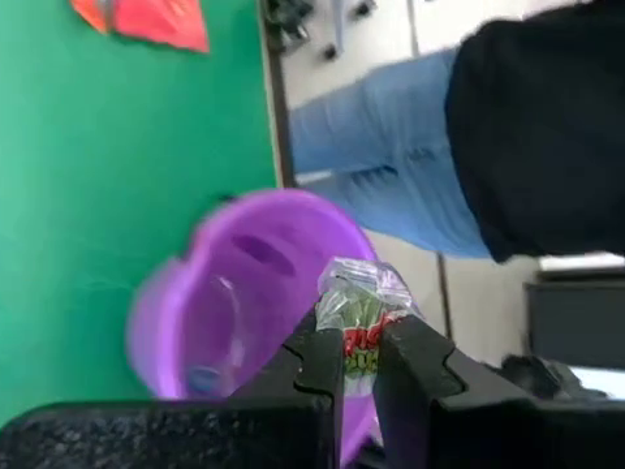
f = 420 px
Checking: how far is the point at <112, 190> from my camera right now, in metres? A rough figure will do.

0.31

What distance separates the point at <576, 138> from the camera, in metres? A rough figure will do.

0.50

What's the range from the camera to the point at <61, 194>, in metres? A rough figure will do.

0.28

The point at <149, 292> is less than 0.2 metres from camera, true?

No

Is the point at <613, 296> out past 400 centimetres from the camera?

No

